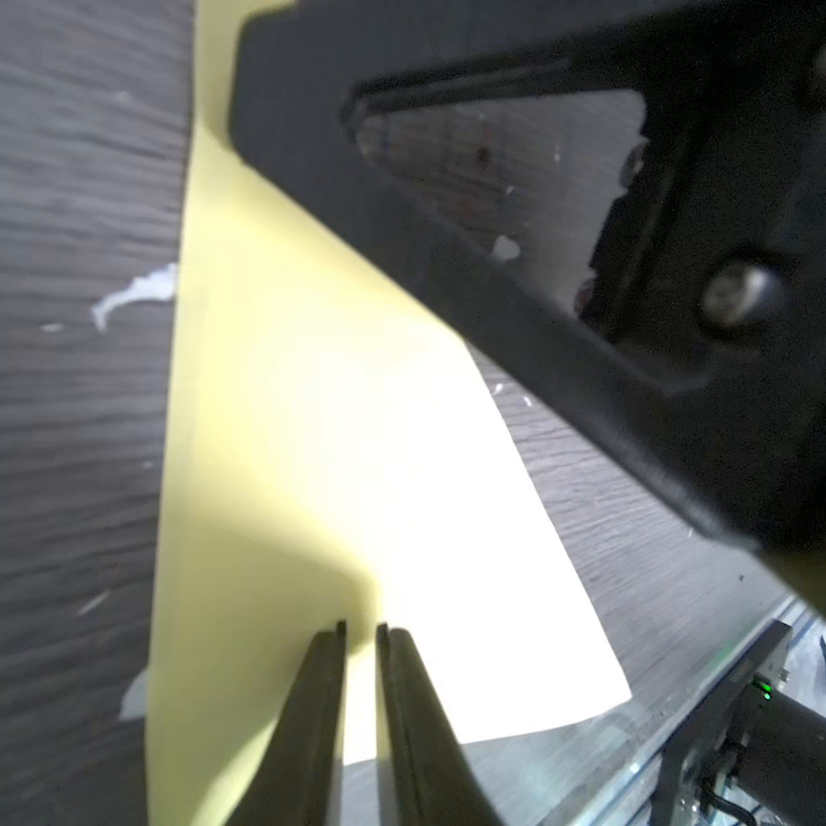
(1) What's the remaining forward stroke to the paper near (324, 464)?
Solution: 0.9 cm along the approach axis.
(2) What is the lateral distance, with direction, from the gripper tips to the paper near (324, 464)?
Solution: Should be 0.4 cm left.
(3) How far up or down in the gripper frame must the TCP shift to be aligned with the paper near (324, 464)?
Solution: Approximately 4.0 cm up.
